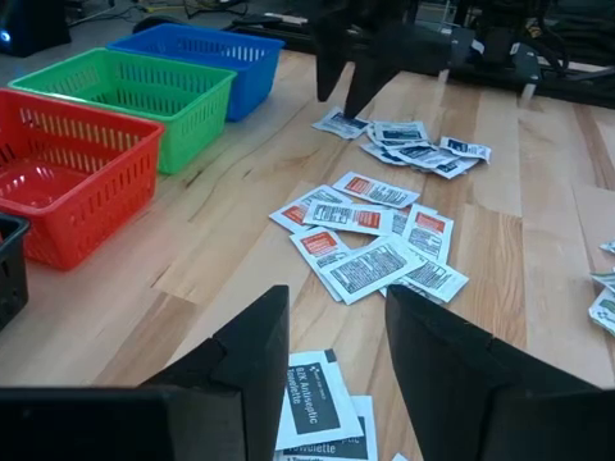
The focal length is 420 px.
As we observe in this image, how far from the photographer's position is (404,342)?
0.300ft

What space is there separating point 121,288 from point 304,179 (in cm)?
16.8

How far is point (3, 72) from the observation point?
276.0cm

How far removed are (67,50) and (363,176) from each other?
11.756ft

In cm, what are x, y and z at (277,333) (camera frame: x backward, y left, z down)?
(-8.2, 0.6, 2.0)

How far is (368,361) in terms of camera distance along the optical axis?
217mm

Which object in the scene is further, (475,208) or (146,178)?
(475,208)

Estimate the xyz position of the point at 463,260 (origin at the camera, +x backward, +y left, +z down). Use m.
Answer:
(-0.283, -0.106, 0.021)

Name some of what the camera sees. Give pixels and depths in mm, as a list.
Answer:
- dark-print packets (317,400): 195 mm

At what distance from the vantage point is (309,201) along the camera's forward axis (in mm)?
321

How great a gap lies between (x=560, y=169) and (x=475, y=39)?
9.69 inches

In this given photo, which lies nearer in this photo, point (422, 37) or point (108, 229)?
point (108, 229)

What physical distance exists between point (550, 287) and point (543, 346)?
0.172ft

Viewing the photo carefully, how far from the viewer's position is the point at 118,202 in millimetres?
268

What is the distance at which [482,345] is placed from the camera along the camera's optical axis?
0.236ft

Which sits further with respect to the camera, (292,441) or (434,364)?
(292,441)

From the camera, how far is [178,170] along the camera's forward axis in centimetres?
34.2

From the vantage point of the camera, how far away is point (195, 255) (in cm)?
27.0
